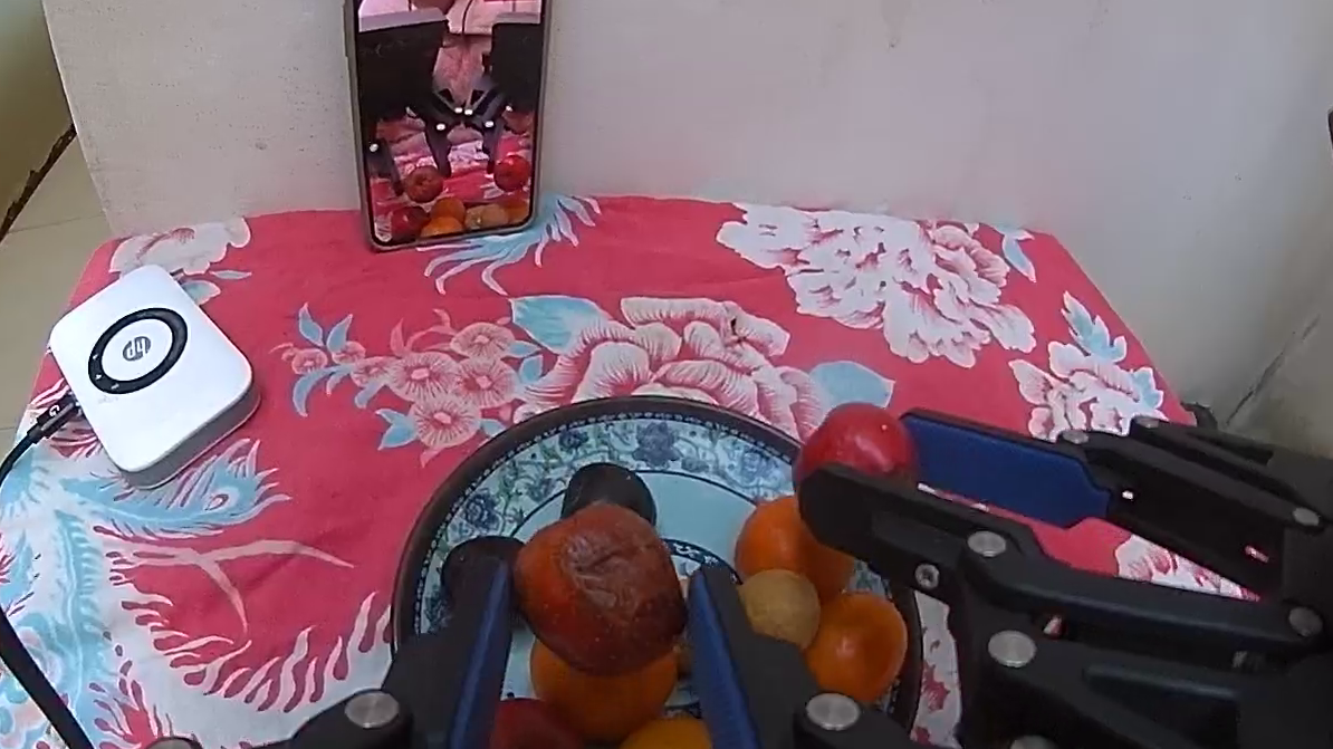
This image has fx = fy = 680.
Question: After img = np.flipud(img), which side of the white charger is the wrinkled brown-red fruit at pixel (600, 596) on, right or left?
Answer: Right.

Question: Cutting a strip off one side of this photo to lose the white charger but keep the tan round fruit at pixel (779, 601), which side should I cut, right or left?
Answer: Left.

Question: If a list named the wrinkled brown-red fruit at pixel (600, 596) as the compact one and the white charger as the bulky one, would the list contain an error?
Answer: No.

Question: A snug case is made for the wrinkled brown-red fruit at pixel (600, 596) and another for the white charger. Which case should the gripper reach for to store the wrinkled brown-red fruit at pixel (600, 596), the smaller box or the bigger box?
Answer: The smaller box.

